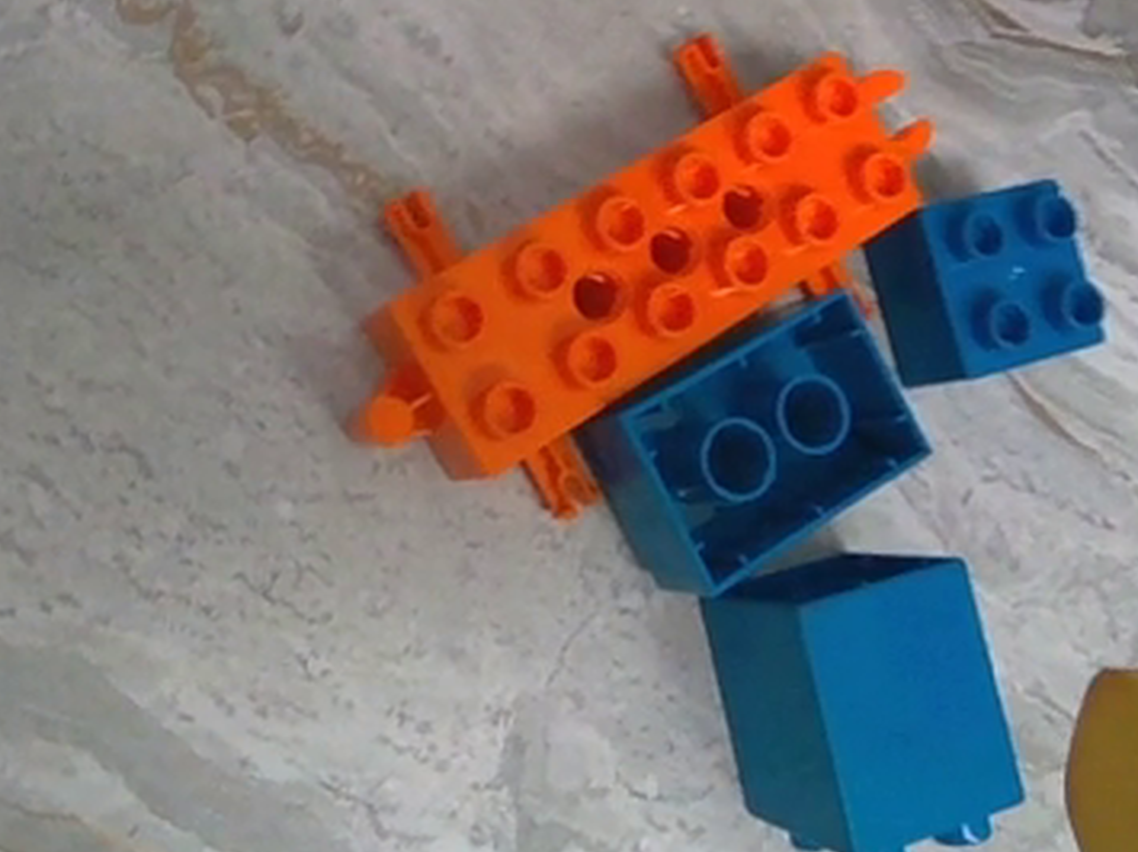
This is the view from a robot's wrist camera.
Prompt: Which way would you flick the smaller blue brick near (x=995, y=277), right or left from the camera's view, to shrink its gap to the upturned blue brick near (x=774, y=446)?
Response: left

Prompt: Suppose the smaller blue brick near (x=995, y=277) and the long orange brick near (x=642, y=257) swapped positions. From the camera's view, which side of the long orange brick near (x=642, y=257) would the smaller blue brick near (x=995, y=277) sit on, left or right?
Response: left

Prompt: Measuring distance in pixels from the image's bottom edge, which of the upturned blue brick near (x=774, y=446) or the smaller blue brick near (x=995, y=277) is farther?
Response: the smaller blue brick

